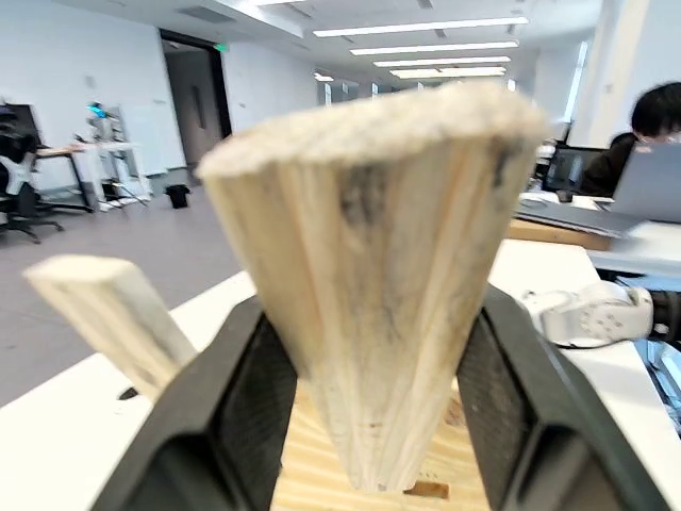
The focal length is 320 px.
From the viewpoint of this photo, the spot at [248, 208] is 5.5 cm away.
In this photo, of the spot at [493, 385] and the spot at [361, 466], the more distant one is the spot at [361, 466].
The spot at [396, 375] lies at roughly 7.3 cm from the camera.
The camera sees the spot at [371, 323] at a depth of 6.2 cm.
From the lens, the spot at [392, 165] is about 4.6 cm away.
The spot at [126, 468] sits 4.7 cm from the camera.
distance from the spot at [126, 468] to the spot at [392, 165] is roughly 5.9 cm
